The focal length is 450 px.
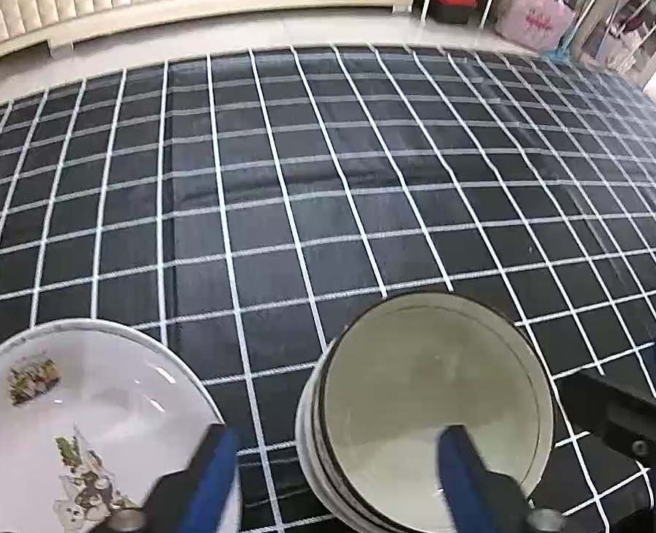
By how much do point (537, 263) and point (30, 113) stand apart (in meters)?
0.534

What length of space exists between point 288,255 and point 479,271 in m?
0.143

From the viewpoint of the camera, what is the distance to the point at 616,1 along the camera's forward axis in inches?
57.48

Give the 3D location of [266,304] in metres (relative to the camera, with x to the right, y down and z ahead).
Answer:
(-0.040, 0.025, 0.290)

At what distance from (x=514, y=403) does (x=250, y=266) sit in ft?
0.641

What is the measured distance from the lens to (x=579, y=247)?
358 millimetres

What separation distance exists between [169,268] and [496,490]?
268mm

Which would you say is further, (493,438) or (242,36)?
(242,36)

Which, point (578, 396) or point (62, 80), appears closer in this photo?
point (578, 396)

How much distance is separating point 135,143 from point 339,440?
33.1 centimetres

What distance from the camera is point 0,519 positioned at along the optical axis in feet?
0.559

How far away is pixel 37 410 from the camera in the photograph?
20.4 centimetres

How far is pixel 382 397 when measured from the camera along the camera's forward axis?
0.616ft

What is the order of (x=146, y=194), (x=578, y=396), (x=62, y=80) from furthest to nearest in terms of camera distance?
(x=62, y=80) → (x=146, y=194) → (x=578, y=396)

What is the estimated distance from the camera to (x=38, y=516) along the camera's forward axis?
0.177 m

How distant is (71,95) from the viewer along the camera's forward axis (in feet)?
1.385

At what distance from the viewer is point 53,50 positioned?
126.2 cm

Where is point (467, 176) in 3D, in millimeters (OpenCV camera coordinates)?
(126, -83, 390)

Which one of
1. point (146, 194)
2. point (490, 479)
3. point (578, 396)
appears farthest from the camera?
point (146, 194)

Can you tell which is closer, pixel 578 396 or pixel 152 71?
pixel 578 396

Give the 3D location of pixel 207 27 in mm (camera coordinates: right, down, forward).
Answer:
(-424, -859, 1397)

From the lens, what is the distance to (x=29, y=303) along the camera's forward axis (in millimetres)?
271

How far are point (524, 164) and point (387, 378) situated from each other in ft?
1.055
